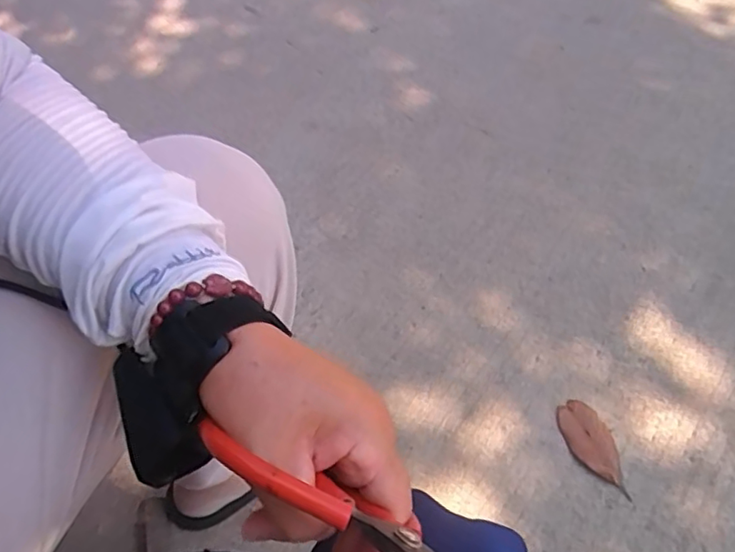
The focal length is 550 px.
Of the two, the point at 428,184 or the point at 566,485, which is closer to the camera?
the point at 566,485

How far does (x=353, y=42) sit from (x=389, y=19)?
103mm

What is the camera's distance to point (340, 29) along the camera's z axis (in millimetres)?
1317

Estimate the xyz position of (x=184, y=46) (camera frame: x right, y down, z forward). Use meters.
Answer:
(-0.439, -0.553, 1.371)

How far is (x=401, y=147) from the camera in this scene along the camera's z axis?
105.7 centimetres

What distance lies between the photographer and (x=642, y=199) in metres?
0.920

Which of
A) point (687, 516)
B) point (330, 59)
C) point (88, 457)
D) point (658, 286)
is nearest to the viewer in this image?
point (88, 457)

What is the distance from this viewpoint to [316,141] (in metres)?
1.110

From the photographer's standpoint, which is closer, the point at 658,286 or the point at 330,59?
the point at 658,286

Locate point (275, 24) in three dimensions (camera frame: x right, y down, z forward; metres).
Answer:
(-0.223, -0.613, 1.371)

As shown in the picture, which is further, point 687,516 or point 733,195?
point 733,195

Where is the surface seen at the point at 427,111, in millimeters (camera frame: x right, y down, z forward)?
(123, -335, 1123)

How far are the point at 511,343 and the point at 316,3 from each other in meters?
1.056

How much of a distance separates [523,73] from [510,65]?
1.76 inches

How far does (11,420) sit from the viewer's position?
0.368m

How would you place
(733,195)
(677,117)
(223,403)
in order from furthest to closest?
(677,117) → (733,195) → (223,403)

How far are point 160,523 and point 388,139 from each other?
74.6 centimetres

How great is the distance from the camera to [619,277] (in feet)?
2.801

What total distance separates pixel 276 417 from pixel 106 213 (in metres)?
0.140

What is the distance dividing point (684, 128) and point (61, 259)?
1.077 m

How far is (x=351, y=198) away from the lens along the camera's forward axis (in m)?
1.009

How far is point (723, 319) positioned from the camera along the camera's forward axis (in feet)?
2.601

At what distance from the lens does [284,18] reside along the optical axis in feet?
4.498
